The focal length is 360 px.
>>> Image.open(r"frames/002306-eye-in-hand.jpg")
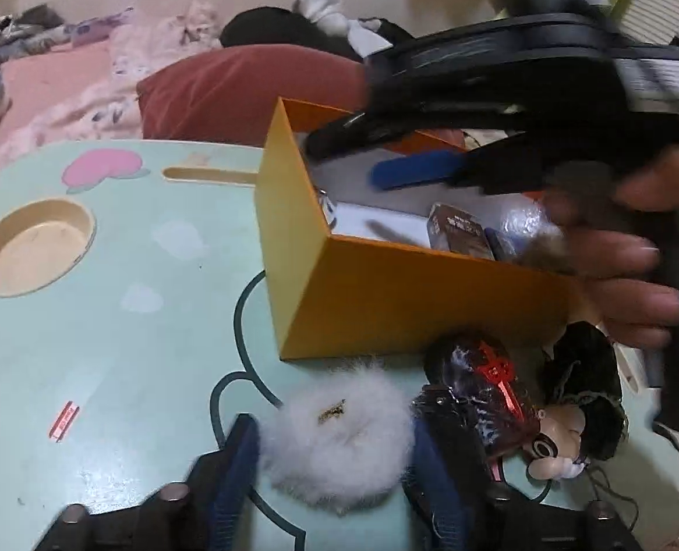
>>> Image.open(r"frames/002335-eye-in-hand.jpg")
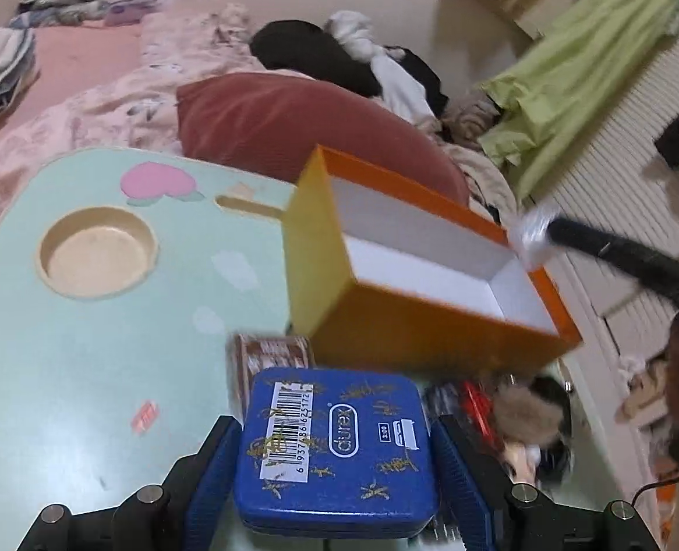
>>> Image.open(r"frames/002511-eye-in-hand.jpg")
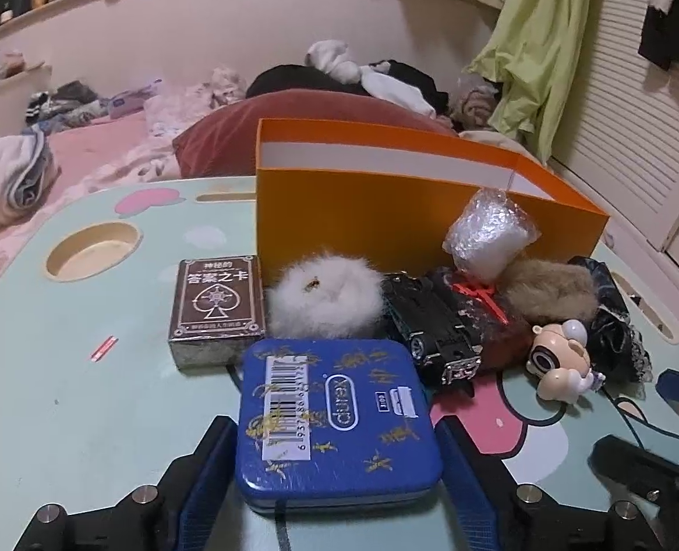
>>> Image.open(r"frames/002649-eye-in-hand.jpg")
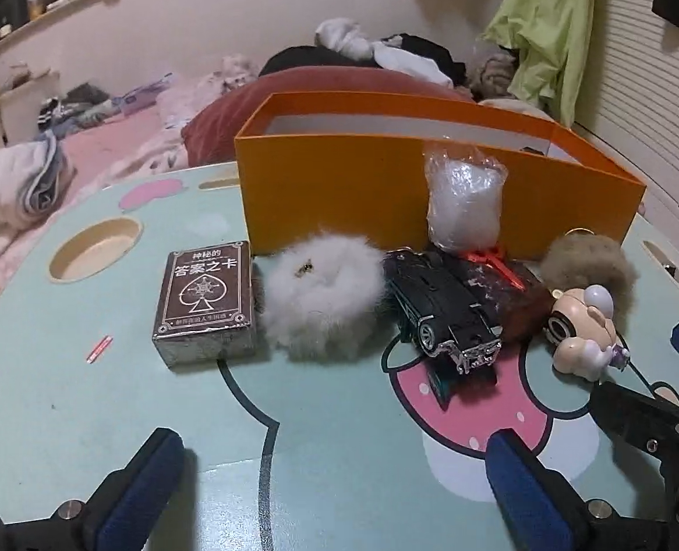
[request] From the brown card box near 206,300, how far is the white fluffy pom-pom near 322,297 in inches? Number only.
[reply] 1.9
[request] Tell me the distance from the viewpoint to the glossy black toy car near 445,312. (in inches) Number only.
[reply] 4.9
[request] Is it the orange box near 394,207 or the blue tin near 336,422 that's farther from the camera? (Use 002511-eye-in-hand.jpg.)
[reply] orange box
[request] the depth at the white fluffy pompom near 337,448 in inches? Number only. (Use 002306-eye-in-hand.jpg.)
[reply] 4.3
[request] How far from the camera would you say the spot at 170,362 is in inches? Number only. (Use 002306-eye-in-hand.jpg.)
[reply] 5.2
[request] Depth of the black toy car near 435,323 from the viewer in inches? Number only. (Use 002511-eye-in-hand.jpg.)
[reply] 5.8
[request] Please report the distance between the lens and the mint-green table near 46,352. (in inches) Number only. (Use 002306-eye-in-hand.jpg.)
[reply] 4.4
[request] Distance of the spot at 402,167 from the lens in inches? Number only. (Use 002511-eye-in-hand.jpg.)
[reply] 11.6
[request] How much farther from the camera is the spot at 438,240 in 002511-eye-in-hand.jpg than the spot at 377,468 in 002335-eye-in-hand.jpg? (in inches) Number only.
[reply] 4.0
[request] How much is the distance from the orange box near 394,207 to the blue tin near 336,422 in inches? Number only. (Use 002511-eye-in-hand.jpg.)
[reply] 4.4
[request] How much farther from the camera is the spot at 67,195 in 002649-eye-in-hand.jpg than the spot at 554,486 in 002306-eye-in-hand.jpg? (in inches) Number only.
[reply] 19.8
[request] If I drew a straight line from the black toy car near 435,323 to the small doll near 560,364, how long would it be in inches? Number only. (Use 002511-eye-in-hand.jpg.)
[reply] 2.6
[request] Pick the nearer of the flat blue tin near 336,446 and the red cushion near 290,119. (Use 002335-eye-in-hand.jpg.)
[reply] flat blue tin
